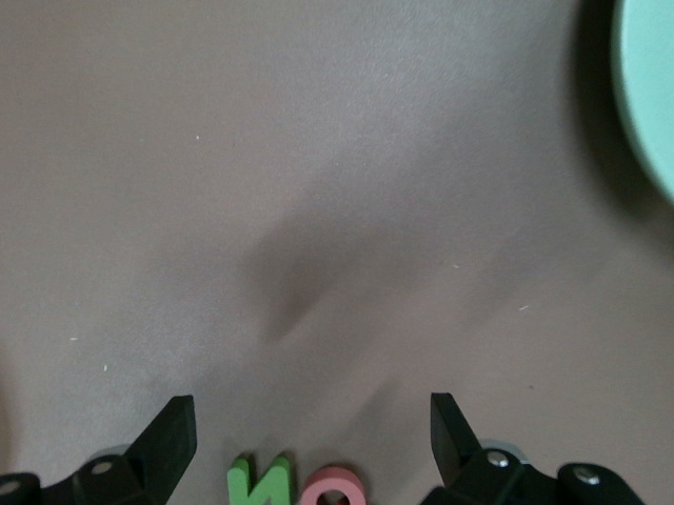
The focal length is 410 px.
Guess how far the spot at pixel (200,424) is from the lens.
Around 20.2 centimetres
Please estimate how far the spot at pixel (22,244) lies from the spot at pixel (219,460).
Around 14.0 centimetres
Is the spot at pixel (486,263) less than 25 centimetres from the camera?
Yes
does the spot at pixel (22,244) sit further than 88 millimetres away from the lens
Yes
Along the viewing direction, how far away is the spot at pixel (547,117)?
Around 18.5 centimetres
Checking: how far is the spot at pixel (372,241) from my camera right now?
Around 19.2 centimetres
